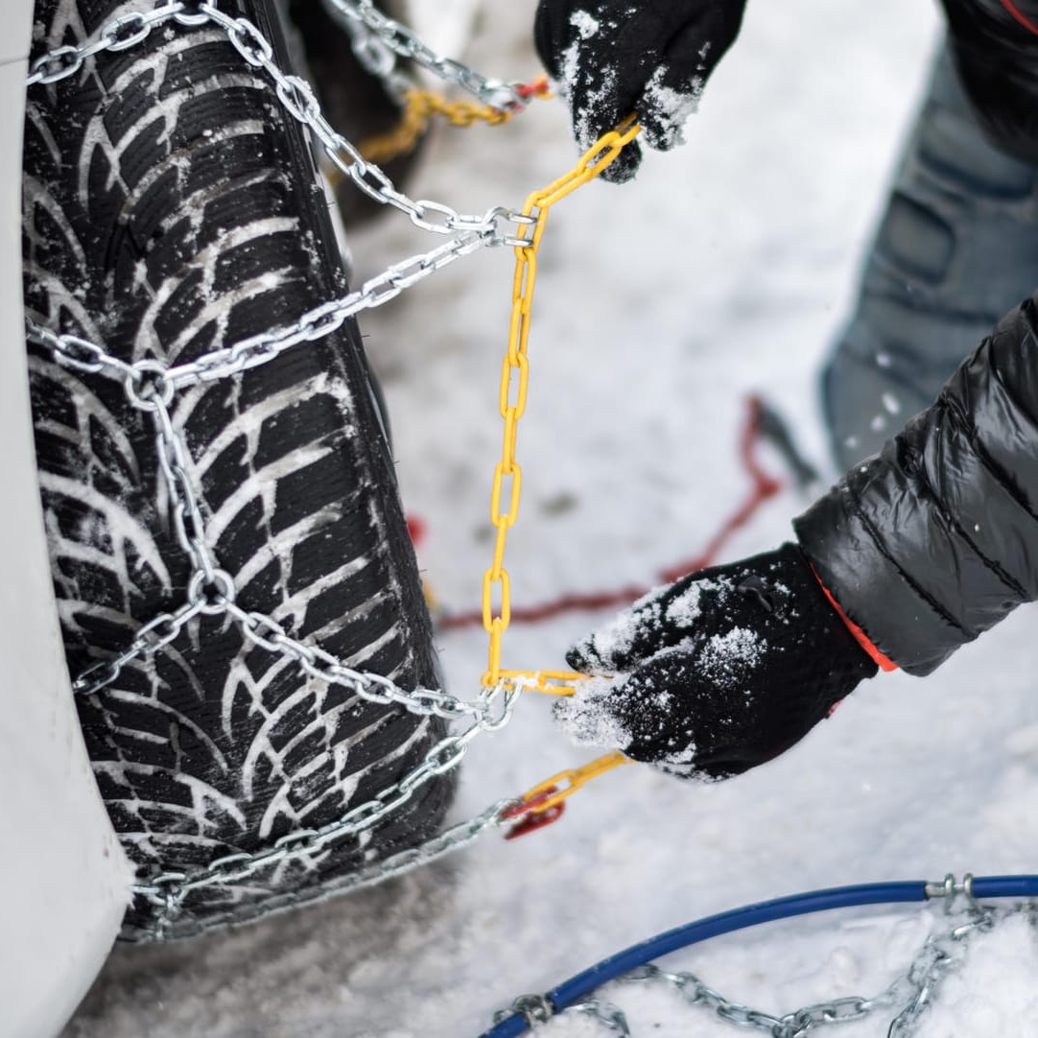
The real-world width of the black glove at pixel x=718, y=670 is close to 3.8 inches.
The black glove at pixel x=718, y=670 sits 38.6 inches from the camera.
